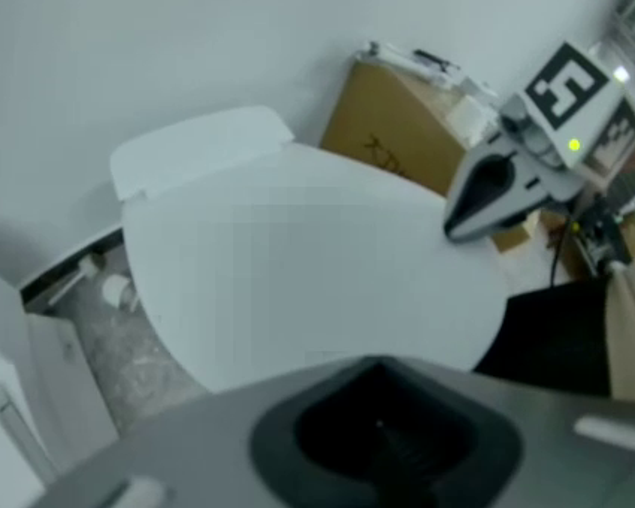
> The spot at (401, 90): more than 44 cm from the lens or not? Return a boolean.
True
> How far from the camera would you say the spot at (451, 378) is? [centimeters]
Looks like 7.0 cm.
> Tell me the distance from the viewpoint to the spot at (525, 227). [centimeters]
The spot at (525, 227) sits about 44.0 cm away.
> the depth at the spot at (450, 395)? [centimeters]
Looks like 5.8 cm.
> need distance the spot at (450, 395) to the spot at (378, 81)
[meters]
Estimated: 0.821 m.
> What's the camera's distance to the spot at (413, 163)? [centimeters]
The spot at (413, 163) sits about 63.5 cm away.
